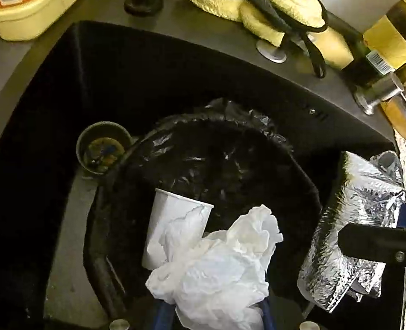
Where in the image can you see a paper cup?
[171,221]

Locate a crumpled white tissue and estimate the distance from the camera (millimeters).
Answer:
(219, 281), 83 millimeters

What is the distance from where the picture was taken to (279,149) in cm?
29.1

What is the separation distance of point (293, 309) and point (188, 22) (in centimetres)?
26.4

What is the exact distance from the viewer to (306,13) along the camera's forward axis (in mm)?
245

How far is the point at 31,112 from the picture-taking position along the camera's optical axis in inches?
7.40

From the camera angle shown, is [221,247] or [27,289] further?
[27,289]

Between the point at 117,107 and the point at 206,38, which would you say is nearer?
the point at 206,38

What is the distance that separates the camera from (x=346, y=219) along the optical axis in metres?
0.131

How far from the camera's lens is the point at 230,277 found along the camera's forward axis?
85 mm

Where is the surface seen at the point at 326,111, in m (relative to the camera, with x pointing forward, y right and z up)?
(0.276, 0.138, 0.066)

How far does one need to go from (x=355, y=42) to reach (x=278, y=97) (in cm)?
15.0

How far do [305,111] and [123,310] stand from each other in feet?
0.885

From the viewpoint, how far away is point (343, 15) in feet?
0.948

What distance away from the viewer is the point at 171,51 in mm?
242

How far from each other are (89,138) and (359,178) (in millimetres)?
320

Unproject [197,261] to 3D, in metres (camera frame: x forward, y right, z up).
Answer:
(0.095, -0.002, -0.036)

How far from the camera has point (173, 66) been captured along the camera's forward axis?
0.848ft

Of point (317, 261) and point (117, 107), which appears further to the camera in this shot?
point (117, 107)

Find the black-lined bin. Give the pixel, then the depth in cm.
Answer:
[215, 140], 30.5 cm
